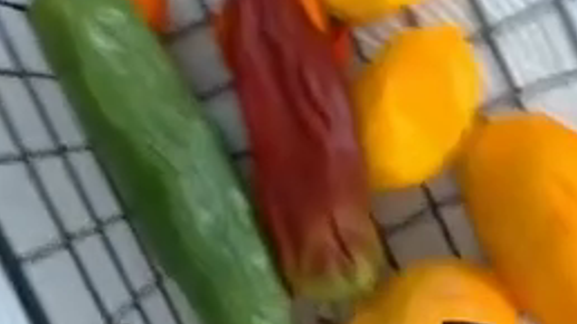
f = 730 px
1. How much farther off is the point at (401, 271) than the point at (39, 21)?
38mm
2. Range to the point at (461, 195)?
294mm
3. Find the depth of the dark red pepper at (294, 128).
256mm
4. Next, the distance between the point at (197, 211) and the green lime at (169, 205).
I can't spot any green lime.
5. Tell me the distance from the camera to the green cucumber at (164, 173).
247mm
